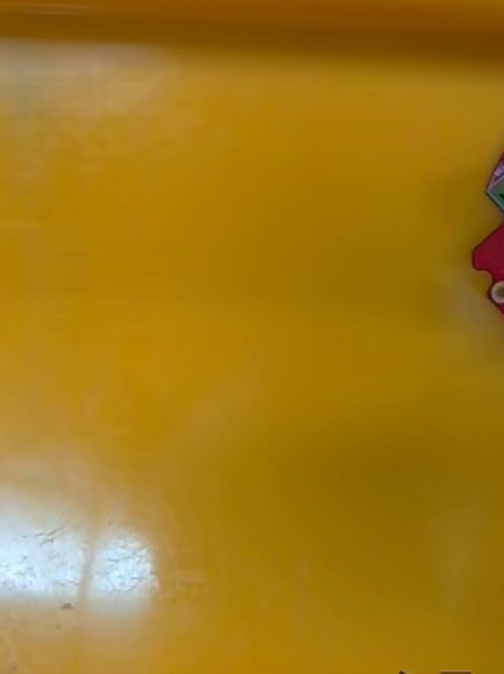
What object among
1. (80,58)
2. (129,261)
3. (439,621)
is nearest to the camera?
(80,58)

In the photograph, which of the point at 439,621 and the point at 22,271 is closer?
the point at 22,271

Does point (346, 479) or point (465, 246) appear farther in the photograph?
point (346, 479)

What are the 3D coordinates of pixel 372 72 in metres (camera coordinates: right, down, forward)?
(0.032, -0.071, 0.209)

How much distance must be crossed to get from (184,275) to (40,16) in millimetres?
79

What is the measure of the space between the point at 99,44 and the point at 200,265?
0.065m

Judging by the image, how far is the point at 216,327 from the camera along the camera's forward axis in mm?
231

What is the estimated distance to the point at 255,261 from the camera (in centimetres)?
22.5

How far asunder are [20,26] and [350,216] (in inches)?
4.01

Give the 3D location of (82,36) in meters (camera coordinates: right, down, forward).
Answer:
(-0.044, -0.078, 0.200)

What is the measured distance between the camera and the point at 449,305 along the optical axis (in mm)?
234

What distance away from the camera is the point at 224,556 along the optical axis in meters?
0.260

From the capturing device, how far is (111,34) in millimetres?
200

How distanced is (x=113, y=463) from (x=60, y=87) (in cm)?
11.4

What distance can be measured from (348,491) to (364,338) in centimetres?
5.3

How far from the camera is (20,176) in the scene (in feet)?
0.694

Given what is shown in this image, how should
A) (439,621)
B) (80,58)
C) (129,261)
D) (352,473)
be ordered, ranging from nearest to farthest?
(80,58) → (129,261) → (352,473) → (439,621)

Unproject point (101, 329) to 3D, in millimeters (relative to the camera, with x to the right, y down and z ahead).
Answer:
(-44, -2, 229)

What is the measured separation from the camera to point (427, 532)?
262mm

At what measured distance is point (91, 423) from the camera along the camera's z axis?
0.239 meters

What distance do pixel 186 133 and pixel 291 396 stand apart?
8.5 centimetres

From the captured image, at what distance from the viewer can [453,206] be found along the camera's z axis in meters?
0.223
